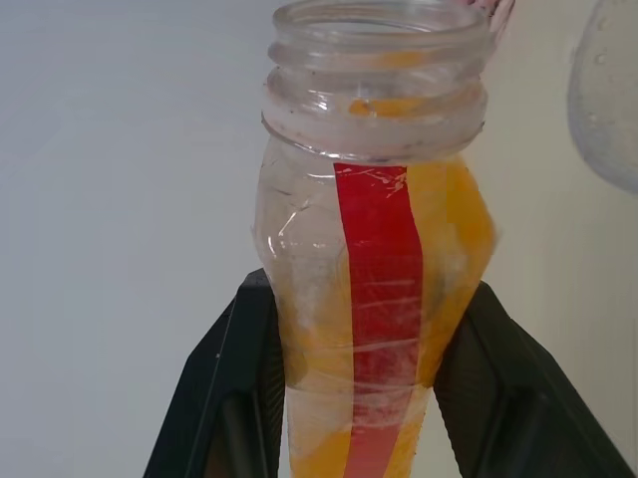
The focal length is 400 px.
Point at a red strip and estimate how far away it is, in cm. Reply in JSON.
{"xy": [391, 318], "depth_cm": 6.6}
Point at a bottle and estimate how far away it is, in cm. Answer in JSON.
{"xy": [375, 231], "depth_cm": 7.6}
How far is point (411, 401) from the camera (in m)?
0.077
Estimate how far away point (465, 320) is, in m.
0.067
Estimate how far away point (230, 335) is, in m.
0.065
